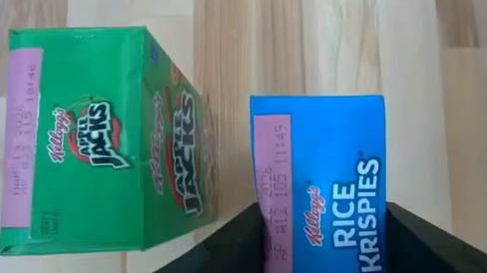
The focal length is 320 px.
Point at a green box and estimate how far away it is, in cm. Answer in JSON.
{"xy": [111, 170], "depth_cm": 9.4}
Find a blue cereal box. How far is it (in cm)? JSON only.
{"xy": [317, 134], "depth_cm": 9.7}
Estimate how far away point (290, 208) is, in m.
0.095
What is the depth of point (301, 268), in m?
0.095
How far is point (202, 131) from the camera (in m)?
0.171
